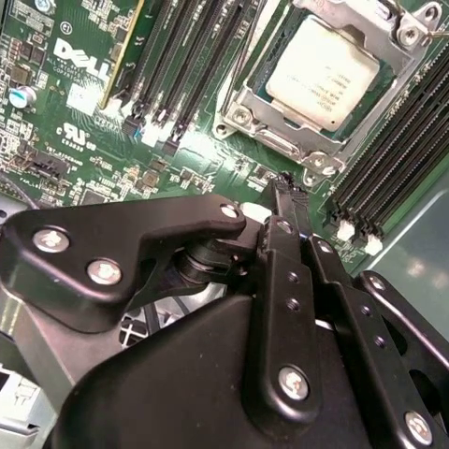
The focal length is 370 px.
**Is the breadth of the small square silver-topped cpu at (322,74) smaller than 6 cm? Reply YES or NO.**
YES.

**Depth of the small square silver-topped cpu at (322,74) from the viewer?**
17.0 cm.

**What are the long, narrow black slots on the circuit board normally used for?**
They are normally used to hold memory modules.

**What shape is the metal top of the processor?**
The metal top of the processor is roughly square.

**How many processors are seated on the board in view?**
There is one processor seated on the board.

